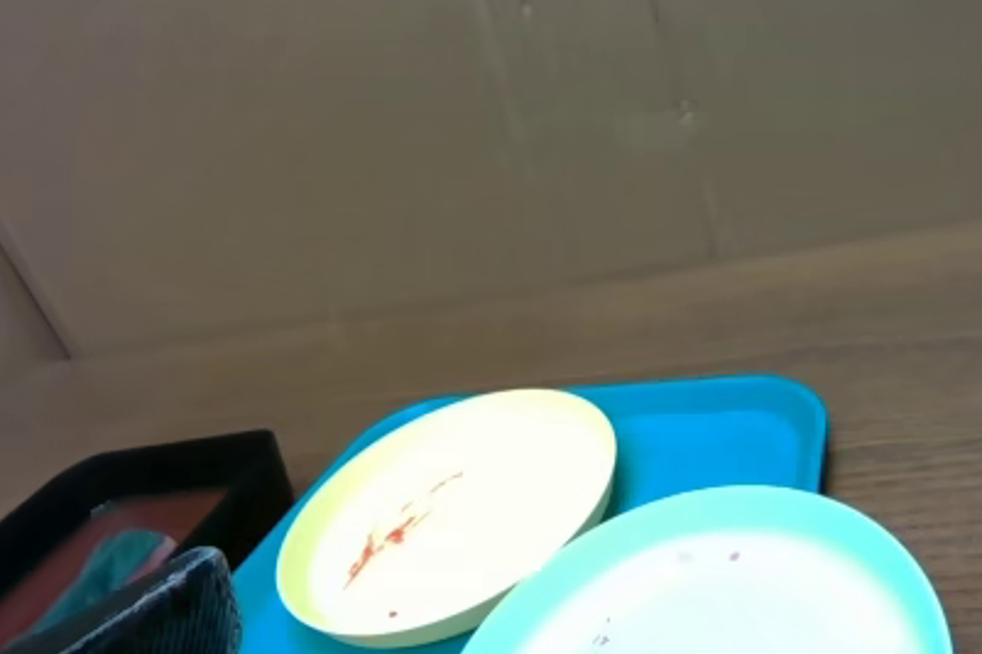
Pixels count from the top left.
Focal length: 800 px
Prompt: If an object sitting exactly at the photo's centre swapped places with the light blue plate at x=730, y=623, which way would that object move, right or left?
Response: right

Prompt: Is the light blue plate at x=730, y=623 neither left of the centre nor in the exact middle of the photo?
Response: yes

